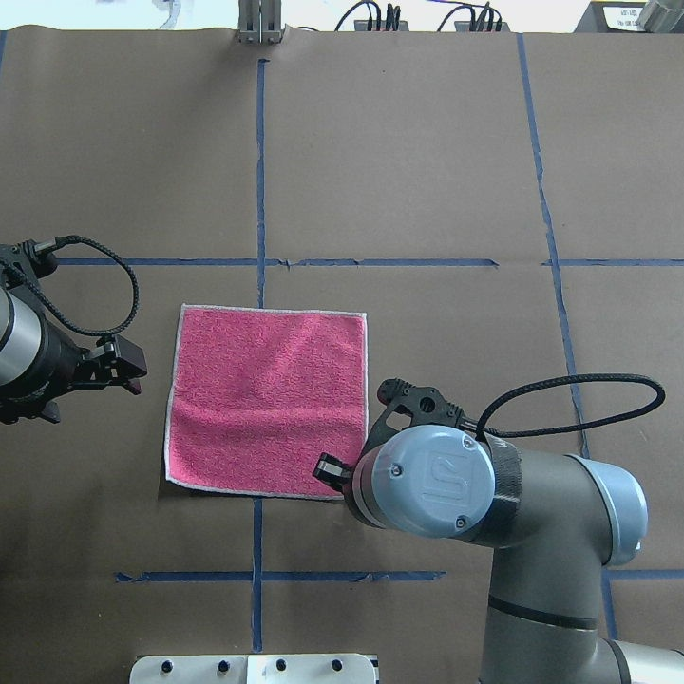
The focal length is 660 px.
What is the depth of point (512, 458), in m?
0.484
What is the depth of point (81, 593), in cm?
74.6
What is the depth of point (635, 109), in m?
0.986
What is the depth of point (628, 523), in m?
0.468
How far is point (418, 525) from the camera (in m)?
0.449
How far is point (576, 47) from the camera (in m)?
1.032
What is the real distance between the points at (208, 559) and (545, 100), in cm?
81.0
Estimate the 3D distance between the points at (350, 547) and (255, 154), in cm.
55.7
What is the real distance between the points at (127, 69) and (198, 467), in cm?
62.4
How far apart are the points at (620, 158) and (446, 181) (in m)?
0.262
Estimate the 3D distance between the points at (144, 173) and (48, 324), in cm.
45.1
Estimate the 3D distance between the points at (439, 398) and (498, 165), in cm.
48.2
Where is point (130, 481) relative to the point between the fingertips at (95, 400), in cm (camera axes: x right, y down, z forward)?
1.6, 10.5, 9.6
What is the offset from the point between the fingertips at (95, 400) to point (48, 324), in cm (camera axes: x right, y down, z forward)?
0.0, -7.6, -14.2
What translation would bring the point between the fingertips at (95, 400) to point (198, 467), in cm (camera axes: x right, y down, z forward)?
9.6, 8.9, 9.9
